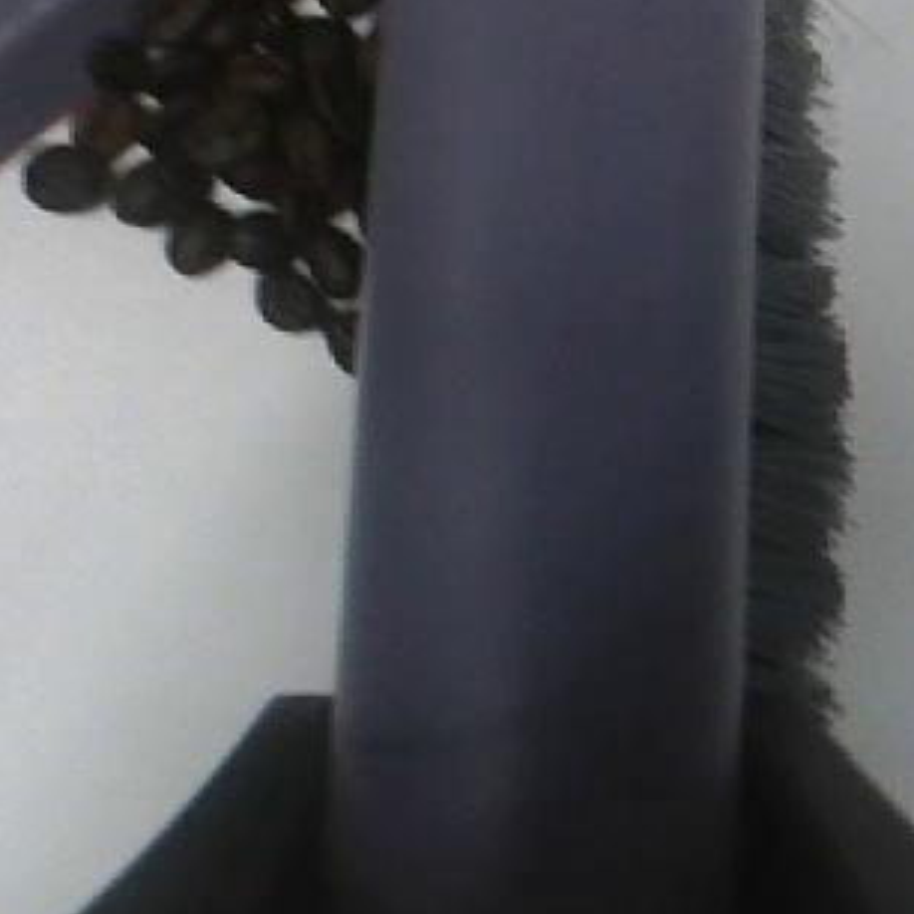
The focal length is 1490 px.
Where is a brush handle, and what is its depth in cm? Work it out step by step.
Location: (539, 682)
Edges: (356, 455), (744, 476)
Span in the image = sqrt((744 - 356)^2 + (476 - 455)^2) = 389 px
Real span ≈ 2.7 cm
Depth = focal length * real span / span in the image = 1490 * 2.7 / 389 = 10.3 cm
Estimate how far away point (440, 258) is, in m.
0.104
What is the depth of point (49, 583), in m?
0.182
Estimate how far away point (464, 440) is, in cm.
10.0
